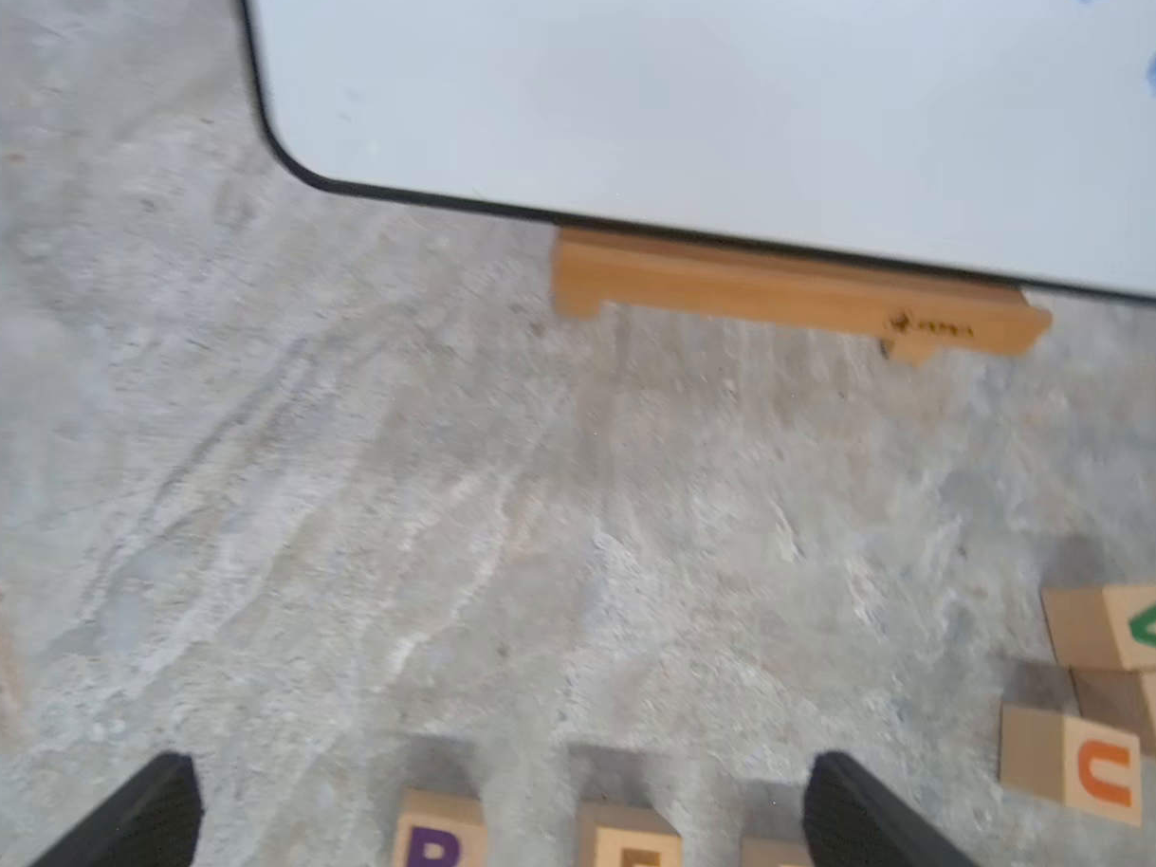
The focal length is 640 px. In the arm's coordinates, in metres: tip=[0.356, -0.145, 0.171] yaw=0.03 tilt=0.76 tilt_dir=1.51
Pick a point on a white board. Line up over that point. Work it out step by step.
White board: at (1039, 59)
Going straight down, the gripper lands at: (472, 677)
Error right in the picture ≈ 0.170 m
Error up in the picture ≈ 0.175 m
Picture right, in the arm's axes = (cos(yaw), sin(yaw)) = (cos(0.03), sin(0.03)) = (1.000, 0.030)
Picture up, in the arm's axes = (-sin(yaw), cos(yaw)) = (-0.030, 1.000)
Move = error right · picture right + error up · picture up = 0.170 · (1.000, 0.030) + 0.175 · (-0.030, 1.000) = (0.165, 0.180) m
Target = tip + move = (0.356, -0.145) + (0.165, 0.180) = (0.521, 0.035) m
Length of the move = √(0.165² + 0.180²) = 0.244 m
Lined up before the move (within 0.02 m)? 0.244 ≥ 0.02, so no
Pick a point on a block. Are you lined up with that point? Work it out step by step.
Block: at (1071, 763)
Going straight down, the gripper lands at: (472, 677)
Error right in the picture ≈ 0.218 m
Error up in the picture ≈ -0.029 m
Picture right, in the arm's axes = (cos(yaw), sin(yaw)) = (cos(0.03), sin(0.03)) = (1.000, 0.030)
Picture up, in the arm's axes = (-sin(yaw), cos(yaw)) = (-0.030, 1.000)
Move = error right · picture right + error up · picture up = 0.218 · (1.000, 0.030) + (-0.029) · (-0.030, 1.000) = (0.219, -0.022) m
Target = tip + move = (0.356, -0.145) + (0.219, -0.022) = (0.575, -0.167) m
Length of the move = √(0.219² + (-0.022)²) = 0.220 m
Lined up (within 0.02 m)? 0.220 ≥ 0.02, so no
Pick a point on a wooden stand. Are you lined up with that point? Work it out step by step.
Wooden stand: at (919, 312)
Going straight down, the gripper lands at: (472, 677)
Error right in the picture ≈ 0.170 m
Error up in the picture ≈ 0.125 m
Picture right, in the arm's axes = (cos(yaw), sin(yaw)) = (cos(0.03), sin(0.03)) = (1.000, 0.030)
Picture up, in the arm's axes = (-sin(yaw), cos(yaw)) = (-0.030, 1.000)
Move = error right · picture right + error up · picture up = 0.170 · (1.000, 0.030) + 0.125 · (-0.030, 1.000) = (0.166, 0.130) m
Target = tip + move = (0.356, -0.145) + (0.166, 0.130) = (0.522, -0.015) m
Length of the move = √(0.166² + 0.130²) = 0.211 m
Lined up (within 0.02 m)? 0.211 ≥ 0.02, so no
